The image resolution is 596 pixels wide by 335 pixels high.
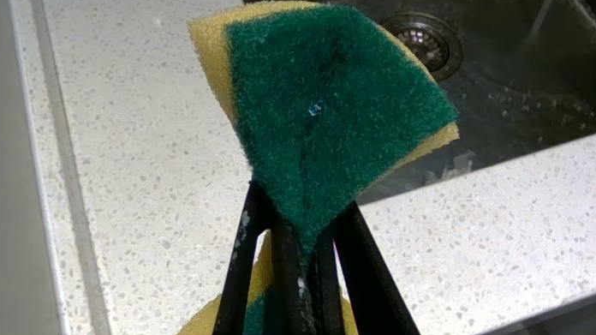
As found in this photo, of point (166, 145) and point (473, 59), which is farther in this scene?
point (473, 59)

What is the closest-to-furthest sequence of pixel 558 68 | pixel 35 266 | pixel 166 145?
pixel 35 266, pixel 166 145, pixel 558 68

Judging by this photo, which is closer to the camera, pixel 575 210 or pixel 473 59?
pixel 575 210

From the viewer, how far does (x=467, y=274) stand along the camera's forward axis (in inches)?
13.20

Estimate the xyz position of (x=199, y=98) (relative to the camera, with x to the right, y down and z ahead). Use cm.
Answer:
(-7.1, -4.9, 40.1)

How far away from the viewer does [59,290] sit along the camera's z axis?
1.014 feet

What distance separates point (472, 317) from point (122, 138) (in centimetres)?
25.2

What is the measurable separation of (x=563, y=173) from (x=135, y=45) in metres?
0.315

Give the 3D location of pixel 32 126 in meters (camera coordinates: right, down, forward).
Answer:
(-0.184, -0.029, 0.373)

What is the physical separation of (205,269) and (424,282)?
13.0 cm

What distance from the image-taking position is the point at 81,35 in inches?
16.91

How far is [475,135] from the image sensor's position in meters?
0.677

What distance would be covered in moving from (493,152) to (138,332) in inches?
19.26

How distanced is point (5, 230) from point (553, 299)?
30.7 cm

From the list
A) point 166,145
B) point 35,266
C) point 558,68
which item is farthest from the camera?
point 558,68

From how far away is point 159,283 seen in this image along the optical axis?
12.74 inches

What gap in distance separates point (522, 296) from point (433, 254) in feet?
0.180

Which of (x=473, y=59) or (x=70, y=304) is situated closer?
(x=70, y=304)

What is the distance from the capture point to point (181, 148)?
0.376 m

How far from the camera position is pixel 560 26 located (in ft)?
2.548

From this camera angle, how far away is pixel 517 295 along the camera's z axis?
330mm

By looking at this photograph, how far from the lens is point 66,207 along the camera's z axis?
339 millimetres

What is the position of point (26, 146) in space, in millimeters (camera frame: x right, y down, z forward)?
(-178, -14, 350)
